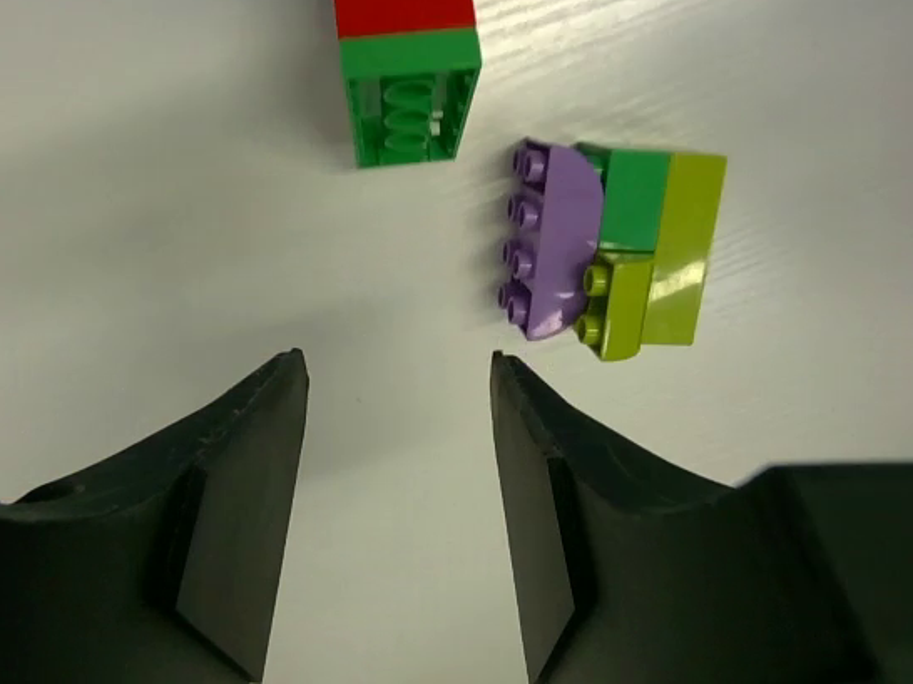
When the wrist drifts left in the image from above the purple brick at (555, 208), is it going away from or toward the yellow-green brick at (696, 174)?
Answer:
away from
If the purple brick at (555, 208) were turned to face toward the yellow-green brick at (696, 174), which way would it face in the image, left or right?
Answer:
right
